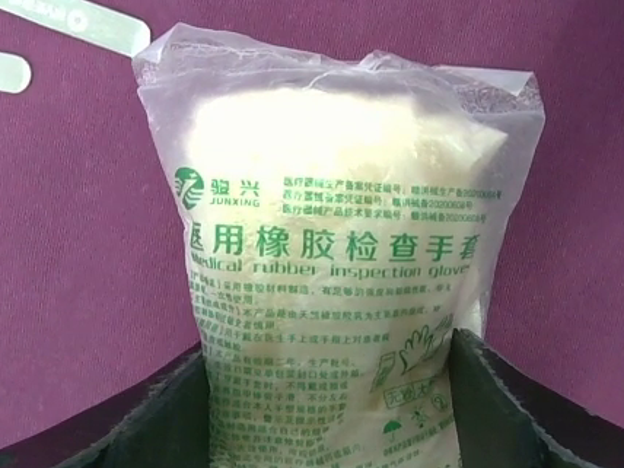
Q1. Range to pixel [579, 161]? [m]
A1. about 0.139 m

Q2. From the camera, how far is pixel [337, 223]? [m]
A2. about 0.115 m

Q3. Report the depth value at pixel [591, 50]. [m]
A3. about 0.135 m

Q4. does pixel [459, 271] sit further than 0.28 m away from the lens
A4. no

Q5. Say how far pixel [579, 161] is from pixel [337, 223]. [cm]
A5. about 6.9 cm

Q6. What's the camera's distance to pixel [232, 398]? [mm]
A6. about 122 mm

